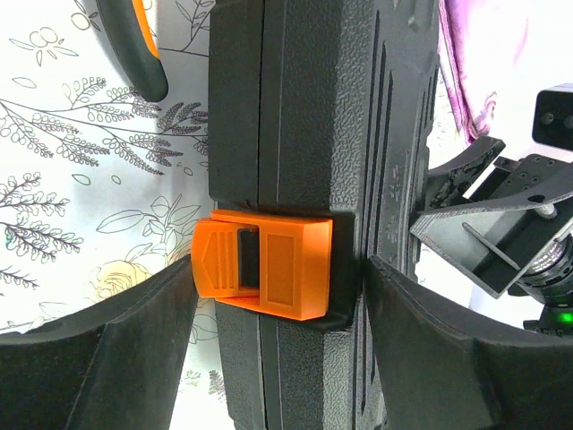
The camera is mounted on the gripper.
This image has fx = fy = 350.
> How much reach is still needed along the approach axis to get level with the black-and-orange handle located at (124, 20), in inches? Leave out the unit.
2.1
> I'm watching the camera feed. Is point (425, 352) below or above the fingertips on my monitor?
below
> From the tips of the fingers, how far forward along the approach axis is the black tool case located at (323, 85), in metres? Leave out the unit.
0.025
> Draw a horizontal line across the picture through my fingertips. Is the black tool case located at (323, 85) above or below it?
above
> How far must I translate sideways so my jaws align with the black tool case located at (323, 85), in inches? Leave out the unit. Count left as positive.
-0.6
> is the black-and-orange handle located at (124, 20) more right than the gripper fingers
nope
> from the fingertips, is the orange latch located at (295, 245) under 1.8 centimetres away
nope
